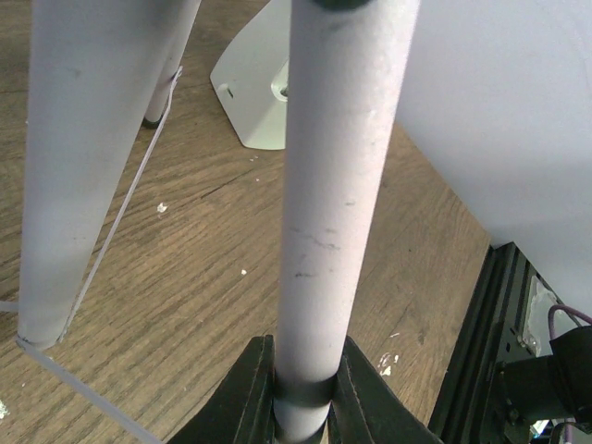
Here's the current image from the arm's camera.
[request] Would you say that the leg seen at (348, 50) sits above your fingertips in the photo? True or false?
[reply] True.
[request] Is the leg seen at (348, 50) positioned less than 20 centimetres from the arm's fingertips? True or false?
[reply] True.
